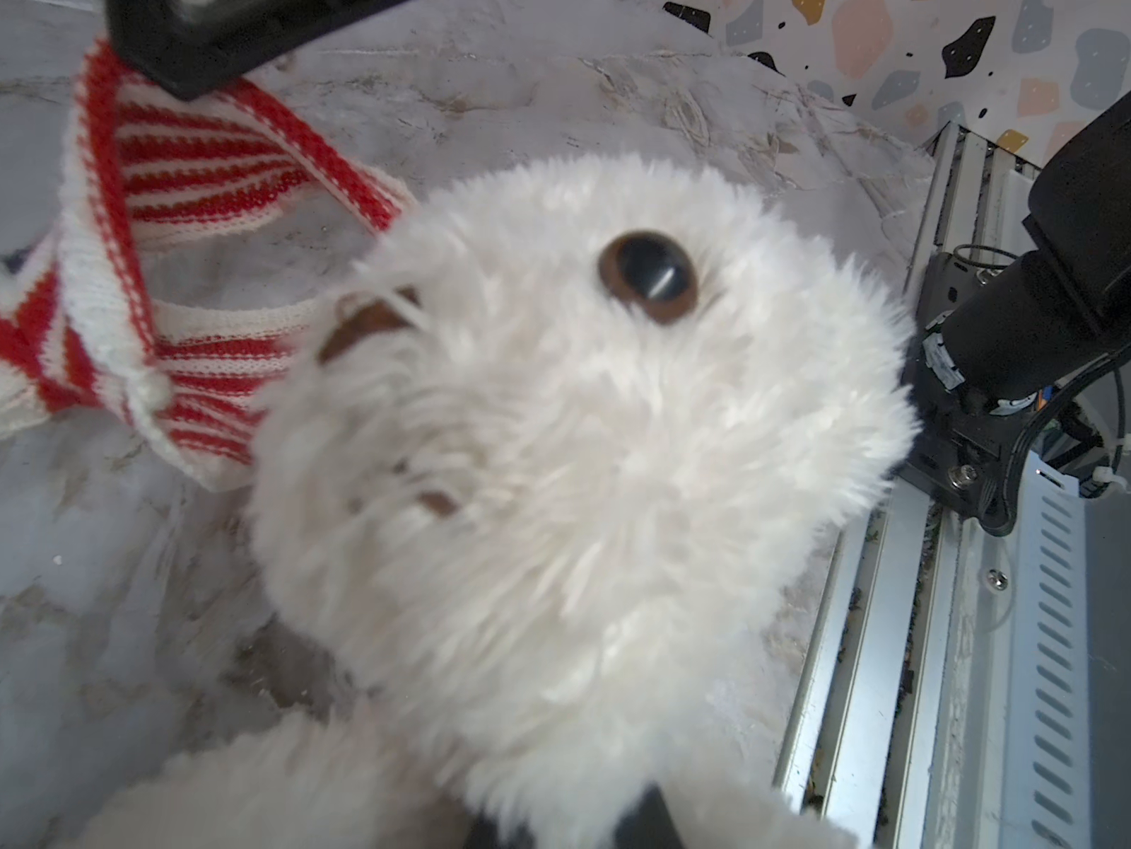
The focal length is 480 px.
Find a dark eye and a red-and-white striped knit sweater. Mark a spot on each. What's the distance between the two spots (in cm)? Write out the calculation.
Dark eye: pixel (646, 272), depth ≈ 6.3 cm
Red-and-white striped knit sweater: pixel (43, 331), depth ≈ 12.8 cm
Gap across the image ≈ 15.2 cm
Depth gap = 12.8 - 6.3 = 6.5 cm
Straight-line distance = √(gap across the image² + depth gap²) = √(15.2² + 6.5²) = 16.5 cm
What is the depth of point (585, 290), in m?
0.062
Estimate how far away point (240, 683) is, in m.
0.166
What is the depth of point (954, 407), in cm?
28.1
